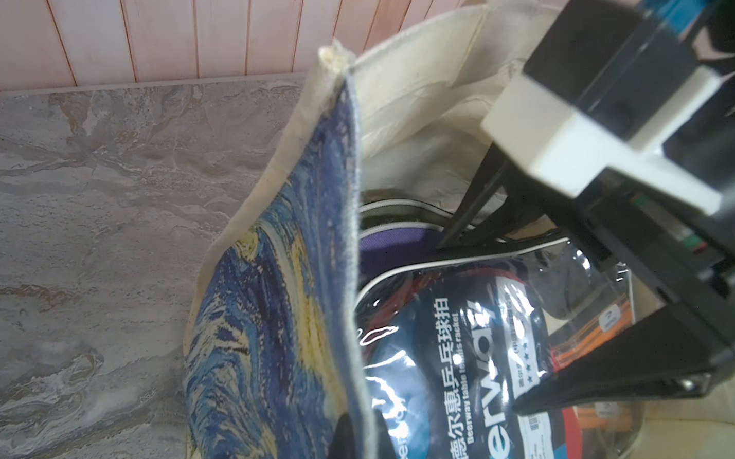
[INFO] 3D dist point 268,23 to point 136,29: 16 cm
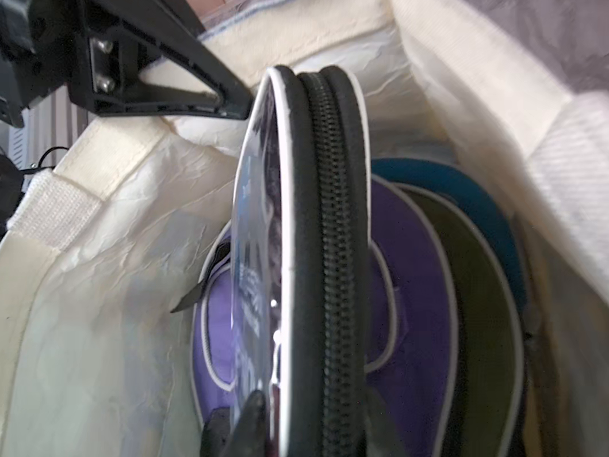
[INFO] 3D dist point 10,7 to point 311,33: 11 cm
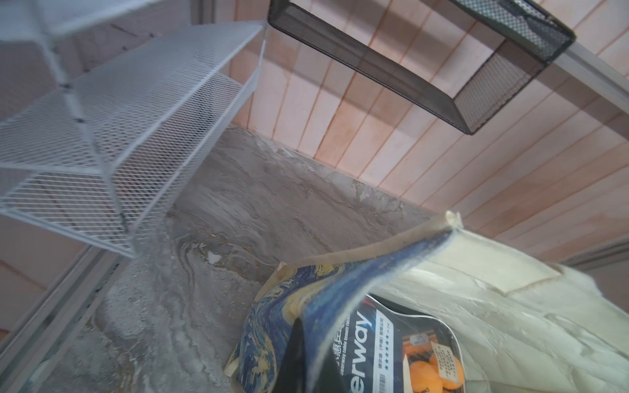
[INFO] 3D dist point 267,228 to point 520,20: 42 cm
